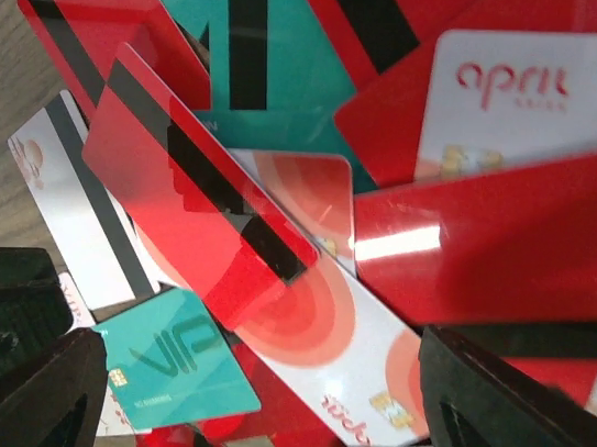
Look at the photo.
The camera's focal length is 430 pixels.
To bring the tool in line with the teal credit card at (175, 373), nudge it left.
For the TCP to aim directly at the thin red credit card at (219, 231), the required in-plane correction is 1.3 cm left and 0.6 cm up.
The fingertips would draw level with the teal credit card at (175, 373) after a forward move of 5.7 cm.
Looking down the gripper's axis, the fingertips are behind the thin red credit card at (219, 231) by 4.4 cm.
